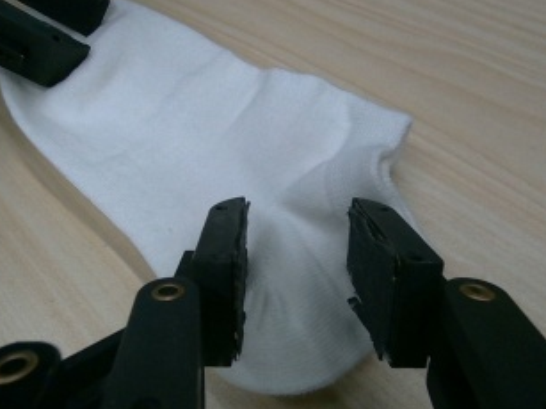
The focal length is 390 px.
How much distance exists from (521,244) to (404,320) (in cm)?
6.9

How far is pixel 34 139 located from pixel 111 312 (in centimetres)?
7.2

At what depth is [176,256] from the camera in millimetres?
103

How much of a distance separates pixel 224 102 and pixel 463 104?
0.292ft

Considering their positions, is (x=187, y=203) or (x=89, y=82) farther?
(x=89, y=82)

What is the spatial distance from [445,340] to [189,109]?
0.113 meters

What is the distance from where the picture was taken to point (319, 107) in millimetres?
122

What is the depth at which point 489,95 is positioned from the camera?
147 millimetres

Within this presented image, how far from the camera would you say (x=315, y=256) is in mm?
99

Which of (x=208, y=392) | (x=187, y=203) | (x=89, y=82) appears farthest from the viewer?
(x=89, y=82)

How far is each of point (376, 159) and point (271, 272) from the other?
4.1 cm

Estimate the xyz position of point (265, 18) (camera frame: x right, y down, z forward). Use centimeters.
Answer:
(-0.3, -8.6, 17.8)

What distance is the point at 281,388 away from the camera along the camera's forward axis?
0.283 ft

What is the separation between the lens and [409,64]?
0.158 m

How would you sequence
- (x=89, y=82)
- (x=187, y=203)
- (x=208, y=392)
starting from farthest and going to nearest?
(x=89, y=82), (x=187, y=203), (x=208, y=392)

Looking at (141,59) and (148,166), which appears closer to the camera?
(148,166)

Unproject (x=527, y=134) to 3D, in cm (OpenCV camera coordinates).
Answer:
(8.9, -2.5, 13.7)

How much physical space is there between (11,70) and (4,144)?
2.9cm

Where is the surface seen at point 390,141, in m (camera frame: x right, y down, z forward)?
(0.033, -0.018, 0.109)

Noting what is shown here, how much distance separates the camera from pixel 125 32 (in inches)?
6.46

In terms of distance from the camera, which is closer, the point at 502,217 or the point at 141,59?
the point at 502,217

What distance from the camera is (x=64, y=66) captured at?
147mm

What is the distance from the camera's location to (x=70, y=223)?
0.426 feet
